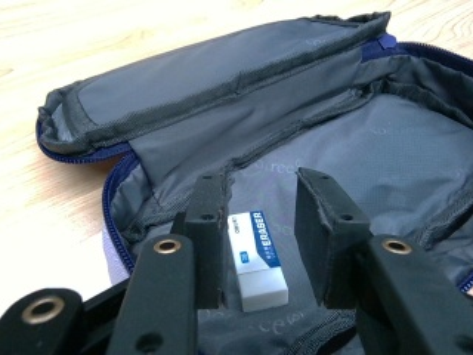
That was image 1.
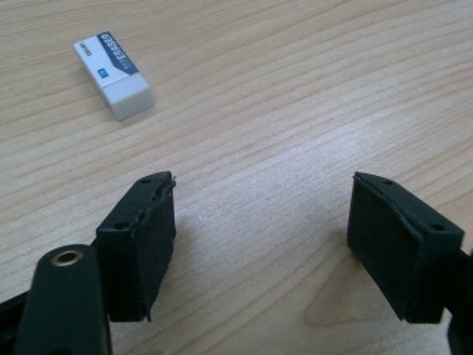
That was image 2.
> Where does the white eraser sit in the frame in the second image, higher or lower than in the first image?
higher
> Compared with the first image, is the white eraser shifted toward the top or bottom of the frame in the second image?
top
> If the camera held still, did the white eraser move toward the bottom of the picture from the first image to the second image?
no
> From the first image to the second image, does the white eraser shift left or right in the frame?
left
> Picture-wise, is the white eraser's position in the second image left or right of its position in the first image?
left
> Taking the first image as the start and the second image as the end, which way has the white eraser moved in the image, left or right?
left
